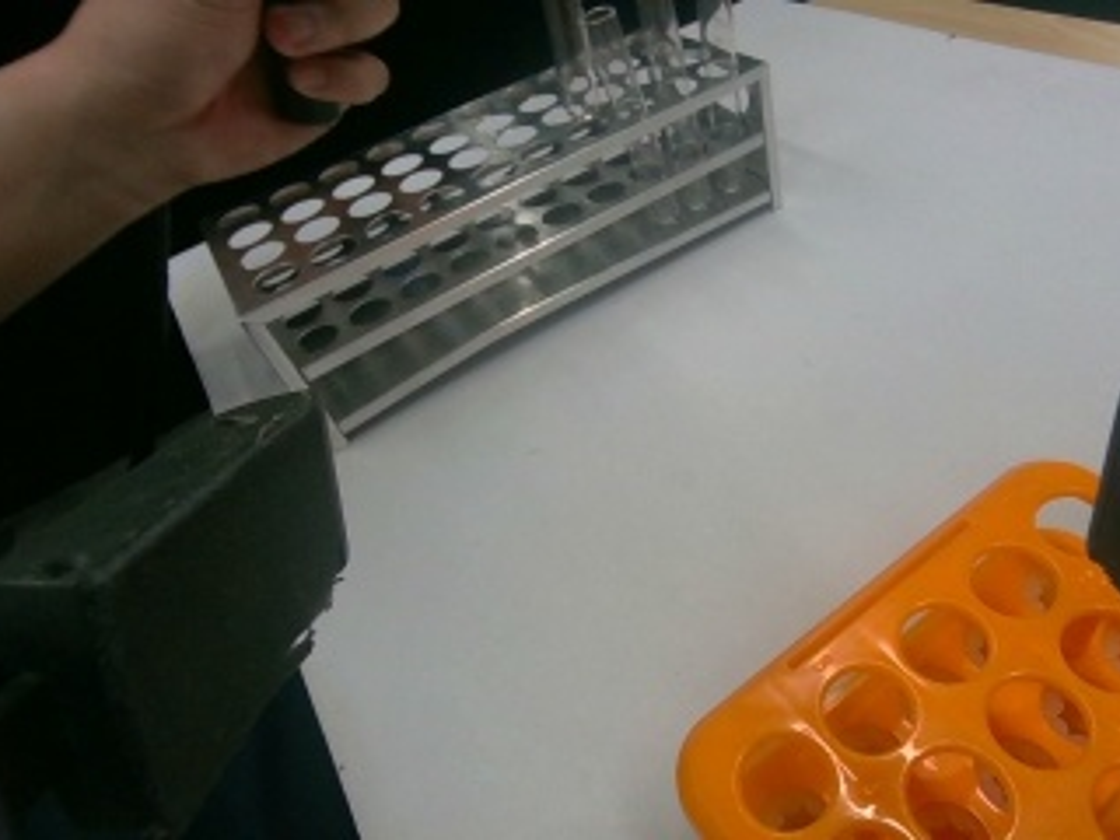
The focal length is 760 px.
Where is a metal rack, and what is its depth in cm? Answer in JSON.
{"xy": [376, 236], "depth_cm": 29.6}
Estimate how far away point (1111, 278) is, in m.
0.301
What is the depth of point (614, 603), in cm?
24.0
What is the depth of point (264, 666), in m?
0.070
